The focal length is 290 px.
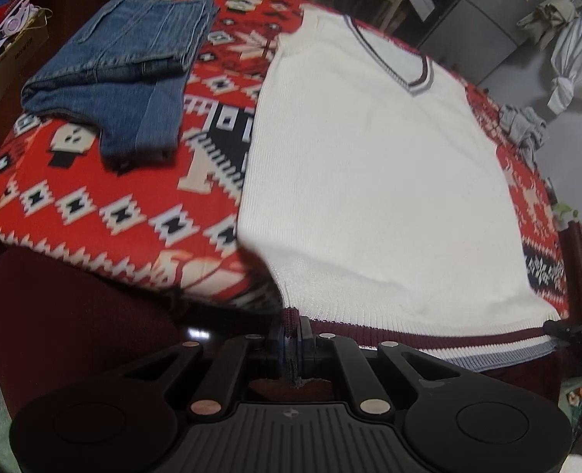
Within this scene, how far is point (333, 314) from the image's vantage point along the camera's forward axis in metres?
0.171

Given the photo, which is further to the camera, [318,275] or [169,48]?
[169,48]

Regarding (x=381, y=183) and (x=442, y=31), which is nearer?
(x=381, y=183)

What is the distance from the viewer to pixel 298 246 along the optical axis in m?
0.221

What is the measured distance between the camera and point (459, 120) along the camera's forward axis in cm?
40.7

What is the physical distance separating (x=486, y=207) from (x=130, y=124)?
43.8 centimetres

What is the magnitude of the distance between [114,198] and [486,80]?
215.7cm

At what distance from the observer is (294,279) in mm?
178

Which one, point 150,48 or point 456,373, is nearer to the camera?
point 456,373

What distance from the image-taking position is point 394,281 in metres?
0.241

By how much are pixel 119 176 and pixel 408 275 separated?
0.882 ft

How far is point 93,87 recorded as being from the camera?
8.00 inches

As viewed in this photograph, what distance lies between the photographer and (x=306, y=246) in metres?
0.224

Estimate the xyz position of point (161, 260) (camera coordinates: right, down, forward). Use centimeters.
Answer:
(-9.4, 1.6, 19.3)

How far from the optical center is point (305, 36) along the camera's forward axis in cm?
34.2

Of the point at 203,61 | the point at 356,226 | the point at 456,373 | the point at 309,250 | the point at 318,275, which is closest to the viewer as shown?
the point at 456,373

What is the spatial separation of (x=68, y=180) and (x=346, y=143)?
0.267m

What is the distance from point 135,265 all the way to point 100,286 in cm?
3.5

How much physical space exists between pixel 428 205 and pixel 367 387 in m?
0.275

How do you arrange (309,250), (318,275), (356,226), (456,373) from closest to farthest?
(456,373) < (318,275) < (309,250) < (356,226)

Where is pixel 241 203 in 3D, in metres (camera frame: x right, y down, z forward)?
(-0.038, -0.026, 0.220)

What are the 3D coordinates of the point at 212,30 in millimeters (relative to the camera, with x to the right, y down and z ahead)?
(-104, -279, 304)

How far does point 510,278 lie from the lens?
0.315 meters
